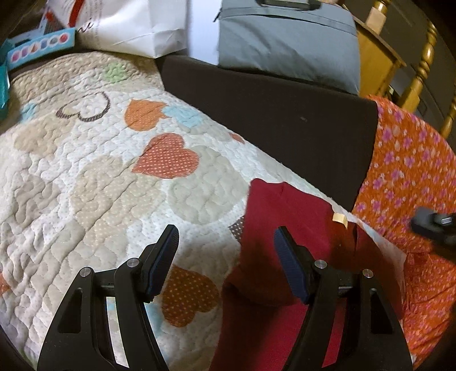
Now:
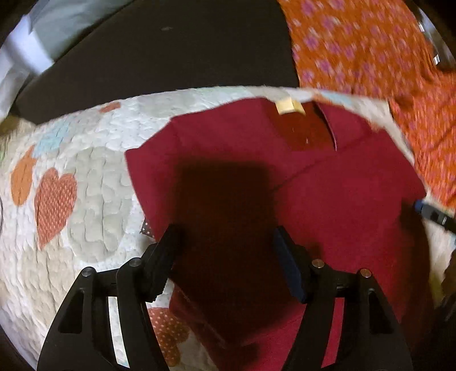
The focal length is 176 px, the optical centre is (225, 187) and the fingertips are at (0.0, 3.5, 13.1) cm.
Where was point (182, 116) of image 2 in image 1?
[289, 186]
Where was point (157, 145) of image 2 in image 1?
[268, 191]
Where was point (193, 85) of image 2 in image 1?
[291, 168]
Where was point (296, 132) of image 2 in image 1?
[336, 236]
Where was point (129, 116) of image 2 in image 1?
[250, 156]
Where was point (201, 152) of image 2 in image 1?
[286, 212]
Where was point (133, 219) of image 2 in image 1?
[229, 216]
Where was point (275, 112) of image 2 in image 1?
[331, 217]
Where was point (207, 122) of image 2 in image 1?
[297, 197]
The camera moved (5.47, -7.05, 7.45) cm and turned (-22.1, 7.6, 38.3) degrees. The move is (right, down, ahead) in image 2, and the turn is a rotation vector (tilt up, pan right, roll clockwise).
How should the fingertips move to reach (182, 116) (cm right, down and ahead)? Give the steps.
In image 1: (289, 186)
Lens distortion: too large to triangulate
Depth by eye: about 16.1 cm
Right of the camera: about -4.3 cm
Down from the camera: about -7.0 cm
Offset = (right, down, depth) - fingertips = (-4.3, -7.0, 16.1) - (0.0, 3.5, 13.1) = (-4.3, -10.5, 3.0) cm
Between the fingers? no
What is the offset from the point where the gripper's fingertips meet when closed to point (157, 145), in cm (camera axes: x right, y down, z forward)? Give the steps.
In image 1: (268, 191)
Lens distortion: too large to triangulate
Depth by eye: about 14.5 cm
Right of the camera: about -6.1 cm
Down from the camera: about -3.7 cm
Offset = (right, down, depth) - fingertips = (-6.1, -3.7, 14.5) - (0.0, 3.5, 13.1) = (-6.1, -7.2, 1.4) cm
Between the fingers? no
